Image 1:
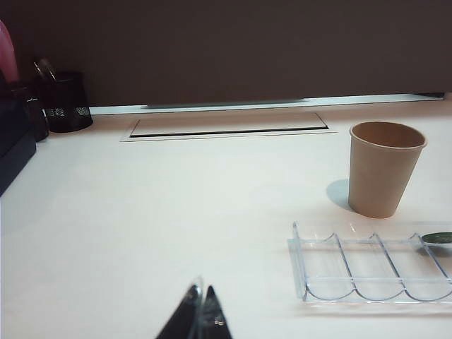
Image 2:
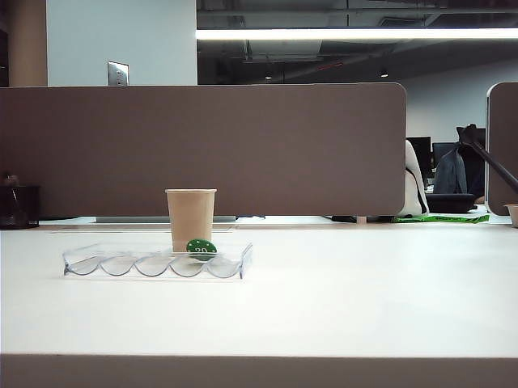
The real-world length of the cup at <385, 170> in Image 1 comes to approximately 11.0 centimetres.
